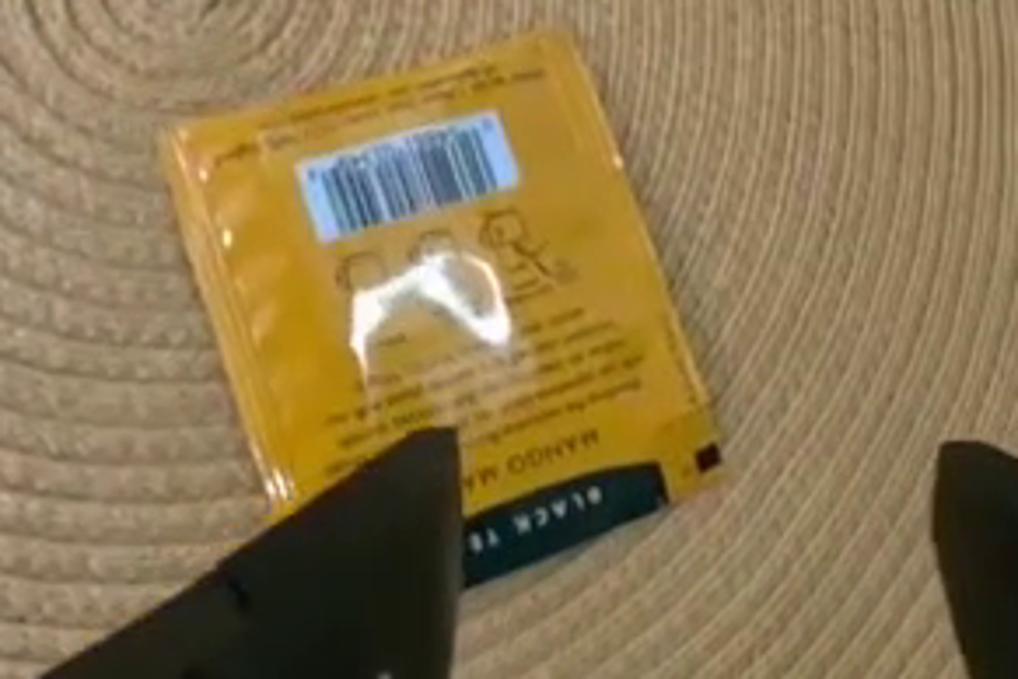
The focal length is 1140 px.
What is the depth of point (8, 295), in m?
0.155
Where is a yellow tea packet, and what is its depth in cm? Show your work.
Pixel: (411, 218)
Edges: (366, 81), (526, 563)
Apparent span = sqrt((526 - 366)**2 + (563 - 81)**2) = 508 px
Real span ~ 7.5 cm
Depth = focal length * real span / apparent span = 1140 * 7.5 / 508 = 16.8 cm
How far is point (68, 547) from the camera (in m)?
0.153
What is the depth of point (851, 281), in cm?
19.1
